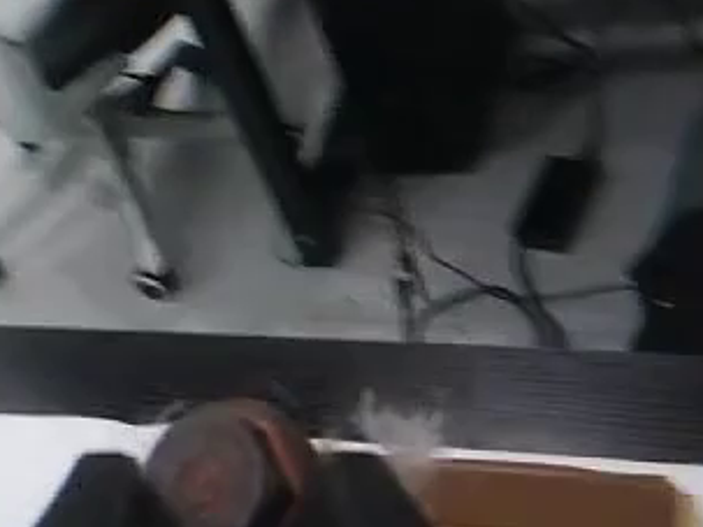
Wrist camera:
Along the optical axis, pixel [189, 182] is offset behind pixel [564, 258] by 0.35 m.
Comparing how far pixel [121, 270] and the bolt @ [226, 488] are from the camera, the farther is pixel [121, 270].
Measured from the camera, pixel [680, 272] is 1.07 m away.
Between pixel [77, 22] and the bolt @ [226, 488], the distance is 1.54 m.
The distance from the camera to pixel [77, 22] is 1.57 m.
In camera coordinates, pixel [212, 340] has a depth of 0.66 m.
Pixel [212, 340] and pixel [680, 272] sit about 0.56 m from each other.
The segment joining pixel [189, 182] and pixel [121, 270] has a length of 0.21 m.
